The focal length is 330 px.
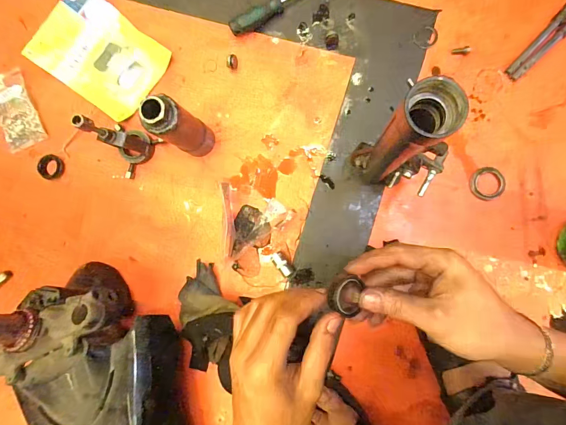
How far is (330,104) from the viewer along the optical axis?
0.528 m

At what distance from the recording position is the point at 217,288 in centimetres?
53.6

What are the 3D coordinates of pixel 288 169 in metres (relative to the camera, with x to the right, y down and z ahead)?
(0.010, -0.068, 0.535)

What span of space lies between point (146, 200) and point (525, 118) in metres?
0.616

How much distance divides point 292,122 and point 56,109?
0.401 m

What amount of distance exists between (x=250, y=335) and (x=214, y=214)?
30.1cm

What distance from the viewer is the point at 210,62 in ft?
1.842

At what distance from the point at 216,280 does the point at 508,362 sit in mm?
399

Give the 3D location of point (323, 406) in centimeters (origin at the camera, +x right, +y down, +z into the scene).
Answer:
(5.9, 27.9, 48.2)

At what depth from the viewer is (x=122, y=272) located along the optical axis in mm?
573

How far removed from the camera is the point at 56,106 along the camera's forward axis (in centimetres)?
58.1

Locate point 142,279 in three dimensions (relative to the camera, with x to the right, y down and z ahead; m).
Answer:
(-0.232, 0.110, 0.566)

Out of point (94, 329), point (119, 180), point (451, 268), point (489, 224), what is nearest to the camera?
point (451, 268)

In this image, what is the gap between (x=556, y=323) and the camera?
0.478m

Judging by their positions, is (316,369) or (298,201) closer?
(316,369)

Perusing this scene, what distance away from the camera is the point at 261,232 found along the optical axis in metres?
0.541

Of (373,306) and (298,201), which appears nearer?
(373,306)

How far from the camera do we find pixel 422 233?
1.635 ft

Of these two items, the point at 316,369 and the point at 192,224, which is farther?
the point at 192,224

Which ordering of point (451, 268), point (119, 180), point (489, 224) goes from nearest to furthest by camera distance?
point (451, 268) → point (489, 224) → point (119, 180)

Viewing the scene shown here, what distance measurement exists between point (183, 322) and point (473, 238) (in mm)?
459

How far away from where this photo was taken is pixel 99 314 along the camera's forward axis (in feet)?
1.430

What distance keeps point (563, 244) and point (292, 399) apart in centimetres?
46.1
